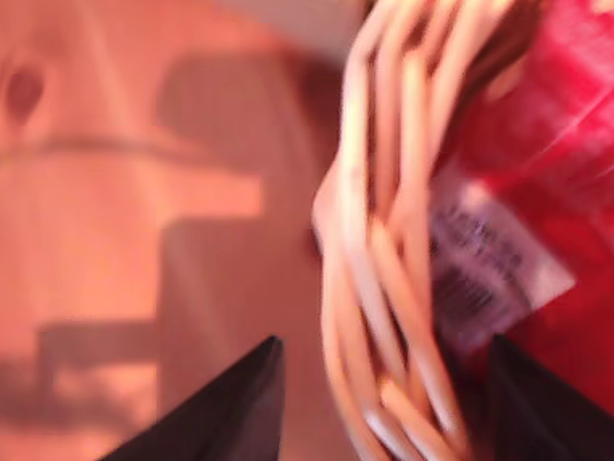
What's the z-distance of the spot at (68,307) from the camera, in inches? Number only.
8.7
How far into the scene is the spot at (120,184), counting from the camera, in inches? Number only.
8.7
What's the distance to the spot at (79,68) from the camera position, in inches? Number only.
8.7
